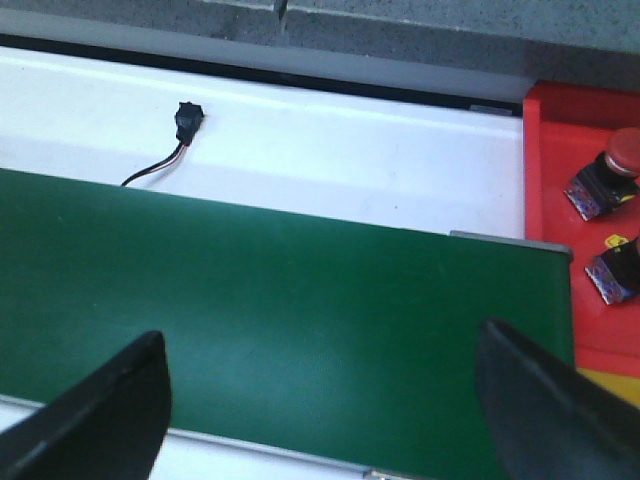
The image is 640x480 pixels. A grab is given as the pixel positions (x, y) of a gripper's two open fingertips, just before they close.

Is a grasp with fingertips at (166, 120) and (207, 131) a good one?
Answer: Yes

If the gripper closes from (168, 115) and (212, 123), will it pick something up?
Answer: Yes

